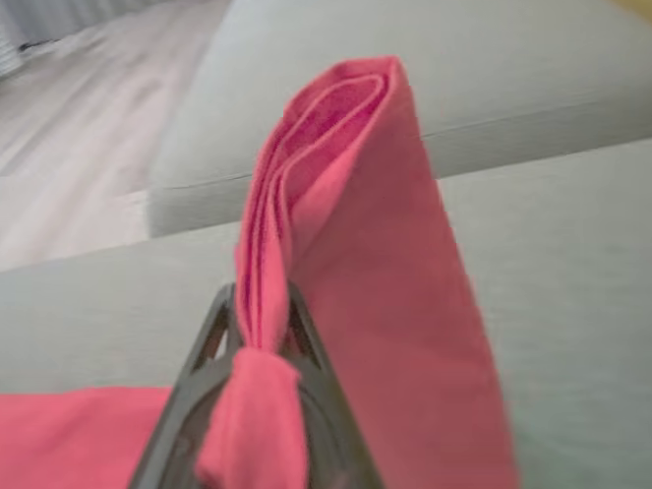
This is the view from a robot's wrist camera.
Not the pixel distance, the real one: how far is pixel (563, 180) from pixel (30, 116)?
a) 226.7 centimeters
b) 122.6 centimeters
a)
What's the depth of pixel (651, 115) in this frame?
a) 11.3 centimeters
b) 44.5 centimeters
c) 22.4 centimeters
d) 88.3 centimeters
b)
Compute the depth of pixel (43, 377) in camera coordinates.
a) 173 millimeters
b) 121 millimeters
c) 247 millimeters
c)
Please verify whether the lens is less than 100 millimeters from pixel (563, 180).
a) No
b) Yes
a)
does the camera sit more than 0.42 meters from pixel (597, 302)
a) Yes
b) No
b)
